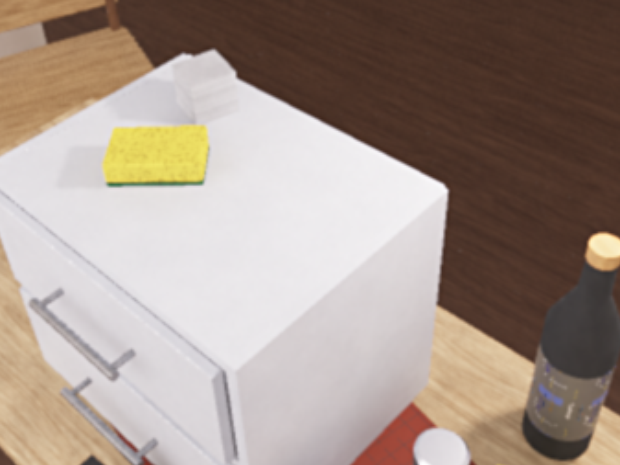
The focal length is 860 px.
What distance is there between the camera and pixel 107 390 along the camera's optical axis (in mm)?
955

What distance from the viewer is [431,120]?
2.710 meters

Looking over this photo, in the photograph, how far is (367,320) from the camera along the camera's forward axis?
2.780 feet

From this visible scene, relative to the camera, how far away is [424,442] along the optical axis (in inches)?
33.80

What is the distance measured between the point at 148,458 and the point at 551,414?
0.446 m

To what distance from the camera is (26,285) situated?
3.165 feet

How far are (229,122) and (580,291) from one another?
403 mm

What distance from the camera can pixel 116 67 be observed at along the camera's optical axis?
2.154 m

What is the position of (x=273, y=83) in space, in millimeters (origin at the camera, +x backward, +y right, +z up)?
(-2884, -126, 508)

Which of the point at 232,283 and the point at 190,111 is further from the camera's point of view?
the point at 190,111

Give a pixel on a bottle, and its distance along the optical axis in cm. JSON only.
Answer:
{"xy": [576, 359], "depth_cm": 87.2}

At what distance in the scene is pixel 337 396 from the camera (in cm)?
87.8

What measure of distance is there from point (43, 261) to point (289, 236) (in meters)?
0.264

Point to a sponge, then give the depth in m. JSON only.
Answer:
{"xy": [157, 157], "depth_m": 0.851}

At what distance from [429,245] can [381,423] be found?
248mm

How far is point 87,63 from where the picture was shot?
2171 mm

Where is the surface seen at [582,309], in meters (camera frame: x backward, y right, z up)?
(-0.852, 0.262, -0.073)
